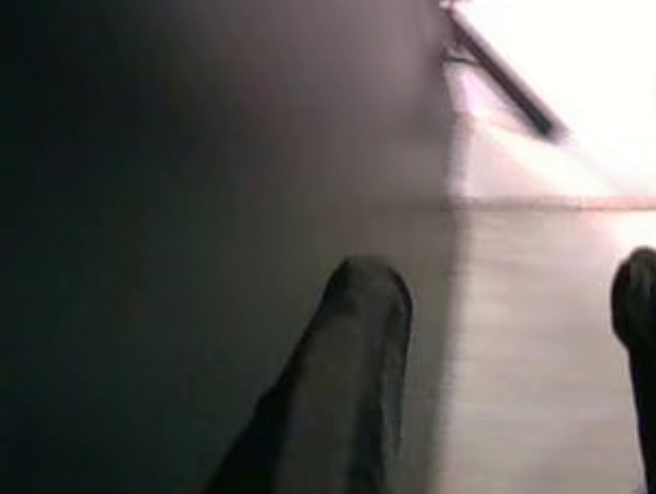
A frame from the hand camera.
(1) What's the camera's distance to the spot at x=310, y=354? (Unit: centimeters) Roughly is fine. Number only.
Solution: 8
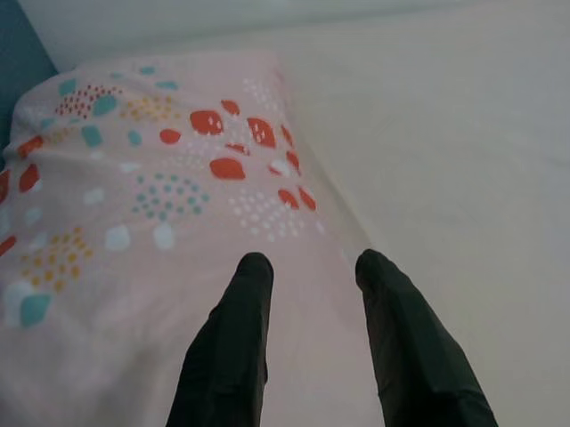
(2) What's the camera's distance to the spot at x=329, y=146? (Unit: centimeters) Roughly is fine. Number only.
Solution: 55
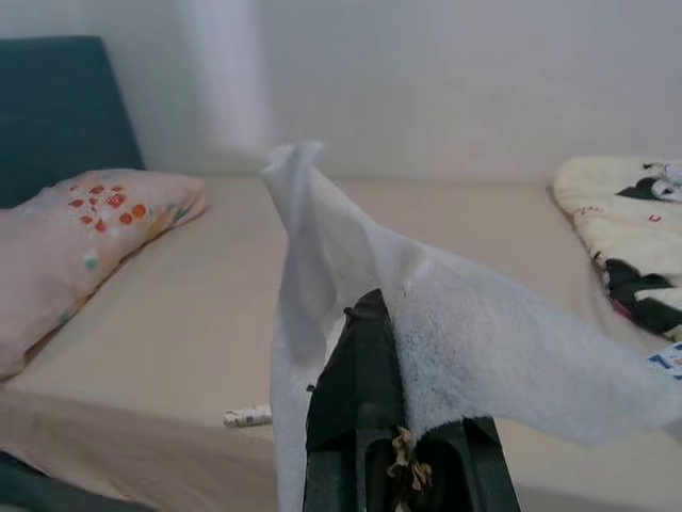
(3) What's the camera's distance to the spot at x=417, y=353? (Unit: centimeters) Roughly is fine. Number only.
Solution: 7
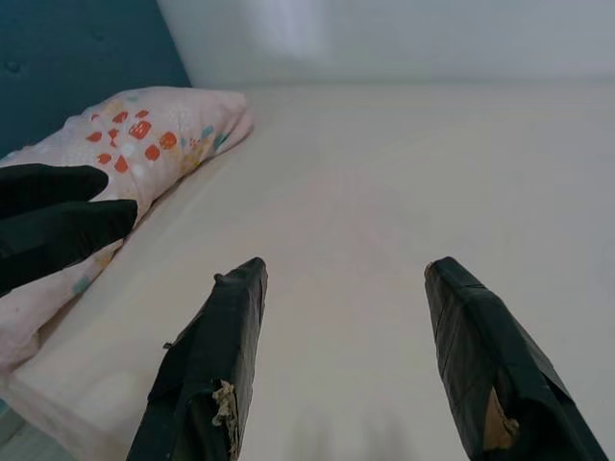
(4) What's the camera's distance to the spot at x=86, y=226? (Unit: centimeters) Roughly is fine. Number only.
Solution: 15
